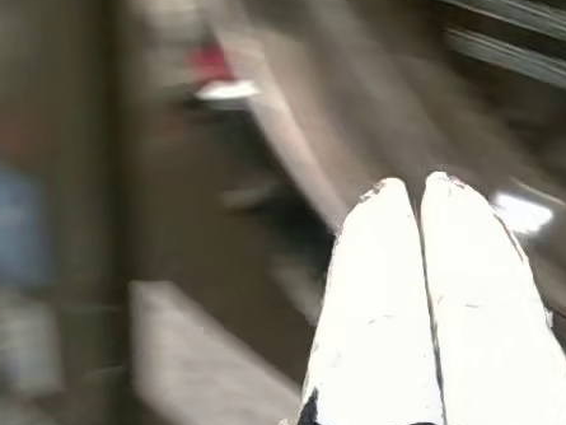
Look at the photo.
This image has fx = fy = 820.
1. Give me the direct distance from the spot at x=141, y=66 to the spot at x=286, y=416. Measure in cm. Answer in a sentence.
The vector from the spot at x=141, y=66 to the spot at x=286, y=416 has a length of 21.3 centimetres.
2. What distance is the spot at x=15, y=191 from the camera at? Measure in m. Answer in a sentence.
Along the camera's viewing axis, the spot at x=15, y=191 is 0.658 metres out.
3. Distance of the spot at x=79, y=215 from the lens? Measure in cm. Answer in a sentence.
The spot at x=79, y=215 has a depth from the camera of 62.2 centimetres.
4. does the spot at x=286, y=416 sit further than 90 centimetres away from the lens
No.
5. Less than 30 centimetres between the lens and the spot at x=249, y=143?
No.
